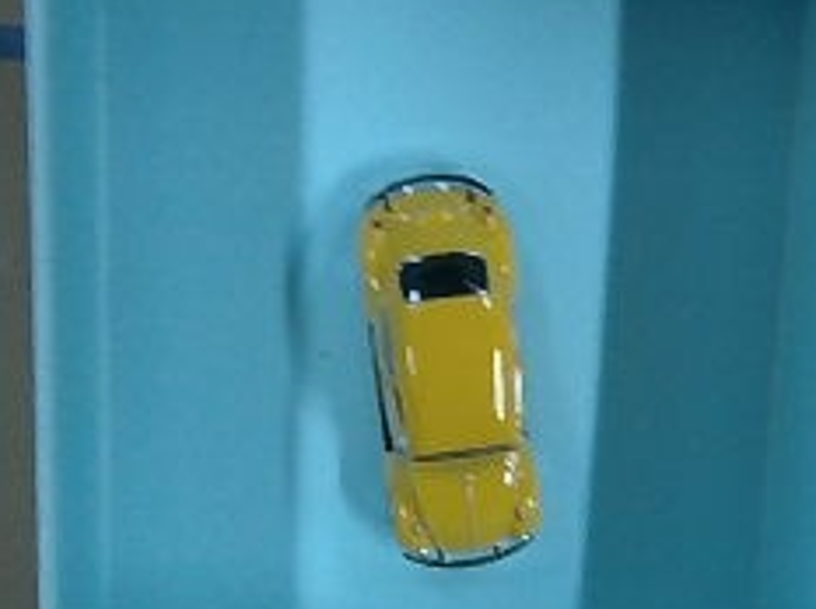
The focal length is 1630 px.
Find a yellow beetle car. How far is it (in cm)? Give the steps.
Pixel: (436, 232)
Edges: (429, 175), (469, 562)
Size in pixels = √((469 - 429)² + (562 - 175)²) = 389 px
True size ≈ 12.2 cm
Depth = focal length × true size / size in pixels = 1630 × 12.2 / 389 = 51.1 cm
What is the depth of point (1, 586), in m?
0.524
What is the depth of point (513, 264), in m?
0.496
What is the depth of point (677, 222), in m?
0.524
